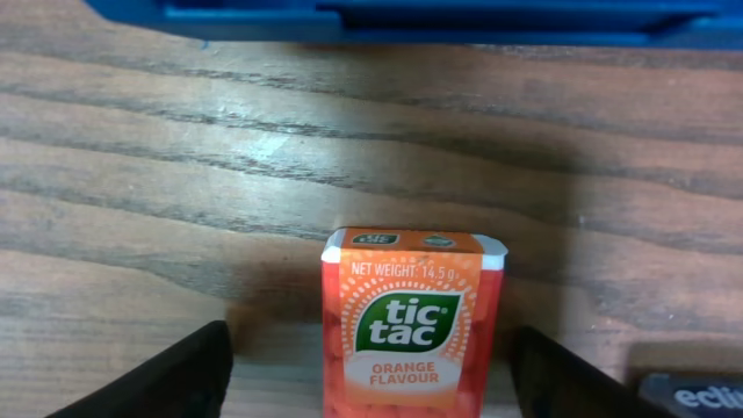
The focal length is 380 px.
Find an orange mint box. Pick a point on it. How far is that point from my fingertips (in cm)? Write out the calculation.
Where the fingertips would meet: pixel (364, 349), depth: about 9.6 cm
Orange mint box: pixel (411, 280), depth: about 7.8 cm
Forward = object depth - fingertip depth = 7.8 - 9.6 = -1.8 cm
Right of the fingertips: about 1.0 cm
Down from the fingertips: about -2.1 cm
Total distance = sqrt(forward^2 + right^2 + down^2) = sqrt((-1.8)^2 + 1.0^2 + (-2.1)^2) = 2.9 cm
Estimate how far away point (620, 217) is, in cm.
8.9
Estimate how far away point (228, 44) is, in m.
0.084
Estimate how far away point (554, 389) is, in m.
0.067
